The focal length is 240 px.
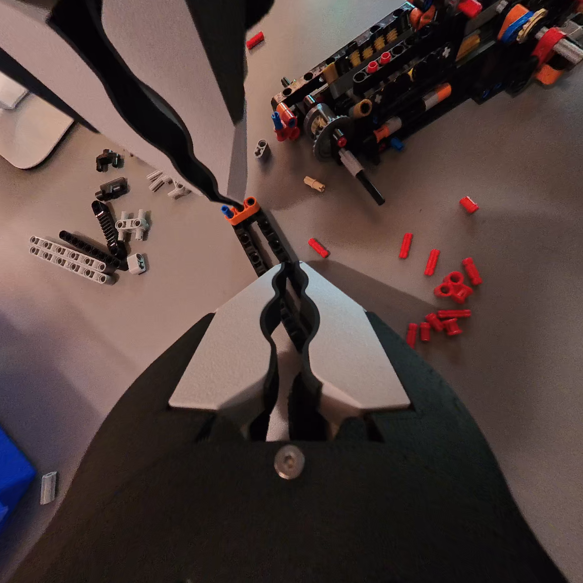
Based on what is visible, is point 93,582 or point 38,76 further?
point 38,76

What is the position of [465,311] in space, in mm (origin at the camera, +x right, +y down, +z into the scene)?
(94, 11, 132)

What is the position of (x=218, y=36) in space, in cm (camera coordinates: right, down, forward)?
(-1.9, -6.5, 6.3)

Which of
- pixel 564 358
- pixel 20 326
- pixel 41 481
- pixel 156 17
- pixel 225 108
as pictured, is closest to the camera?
pixel 156 17

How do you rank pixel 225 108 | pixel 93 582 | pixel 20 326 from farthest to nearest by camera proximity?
1. pixel 20 326
2. pixel 225 108
3. pixel 93 582

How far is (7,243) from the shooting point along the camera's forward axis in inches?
8.80

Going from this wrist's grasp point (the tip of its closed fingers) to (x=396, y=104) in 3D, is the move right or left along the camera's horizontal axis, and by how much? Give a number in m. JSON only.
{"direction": "right", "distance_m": 0.058}

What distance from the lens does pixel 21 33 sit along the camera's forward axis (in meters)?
0.068

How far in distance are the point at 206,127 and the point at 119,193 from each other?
0.526 feet

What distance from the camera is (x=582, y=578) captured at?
0.351ft

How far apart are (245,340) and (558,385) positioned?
156 mm

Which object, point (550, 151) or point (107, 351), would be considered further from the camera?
point (107, 351)

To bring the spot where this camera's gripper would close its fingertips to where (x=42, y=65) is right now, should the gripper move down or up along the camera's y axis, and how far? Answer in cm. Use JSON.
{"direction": "up", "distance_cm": 5.4}

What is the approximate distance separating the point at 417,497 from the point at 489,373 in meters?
0.117

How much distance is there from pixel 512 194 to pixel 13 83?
45.7 centimetres

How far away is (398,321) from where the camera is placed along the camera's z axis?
14.2 cm

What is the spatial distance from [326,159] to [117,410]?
17.1 cm

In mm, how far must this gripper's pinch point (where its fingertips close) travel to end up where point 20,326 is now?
234

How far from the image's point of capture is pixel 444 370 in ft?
0.435

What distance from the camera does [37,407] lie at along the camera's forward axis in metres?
0.184

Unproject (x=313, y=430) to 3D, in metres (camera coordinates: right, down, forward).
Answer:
(0.013, 0.080, 0.141)

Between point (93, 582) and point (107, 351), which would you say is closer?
point (93, 582)

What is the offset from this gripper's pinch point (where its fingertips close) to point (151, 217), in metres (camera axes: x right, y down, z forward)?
(-0.111, -0.043, 0.042)

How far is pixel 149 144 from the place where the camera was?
100mm

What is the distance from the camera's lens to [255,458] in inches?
1.95

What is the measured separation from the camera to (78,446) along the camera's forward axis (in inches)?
6.73
